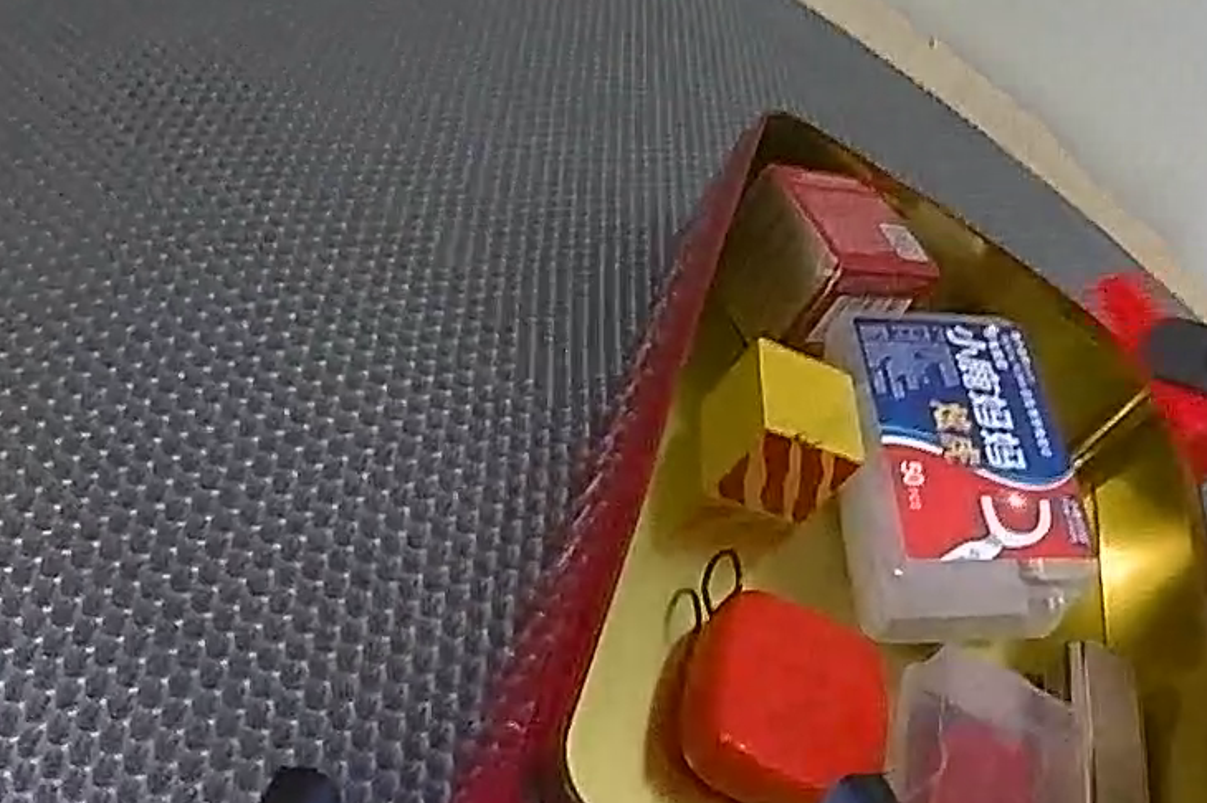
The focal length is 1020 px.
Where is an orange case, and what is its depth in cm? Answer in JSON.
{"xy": [777, 714], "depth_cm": 22.3}
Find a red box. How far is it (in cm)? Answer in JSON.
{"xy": [844, 235], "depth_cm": 28.1}
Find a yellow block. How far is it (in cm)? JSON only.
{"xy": [786, 433], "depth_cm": 24.7}
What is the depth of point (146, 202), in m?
0.26
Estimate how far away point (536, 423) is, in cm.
26.9
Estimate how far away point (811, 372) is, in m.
0.26
